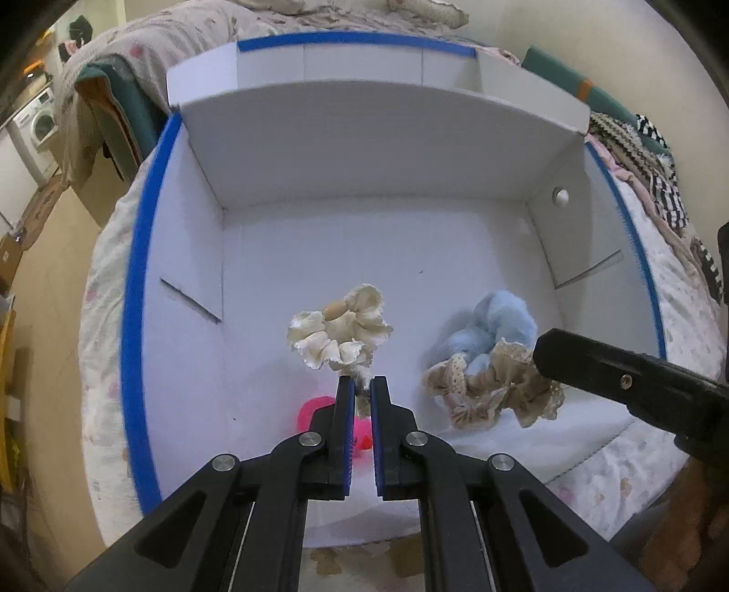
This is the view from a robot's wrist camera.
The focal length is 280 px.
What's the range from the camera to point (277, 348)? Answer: The depth is 8.1 inches.
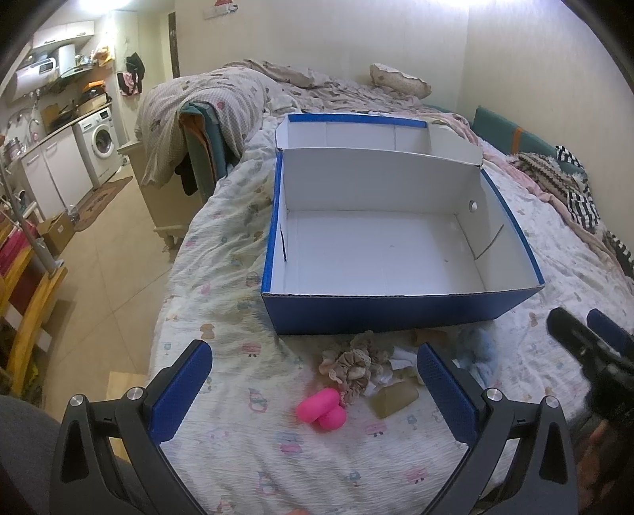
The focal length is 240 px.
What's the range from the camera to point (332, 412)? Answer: The depth is 8.1 inches.
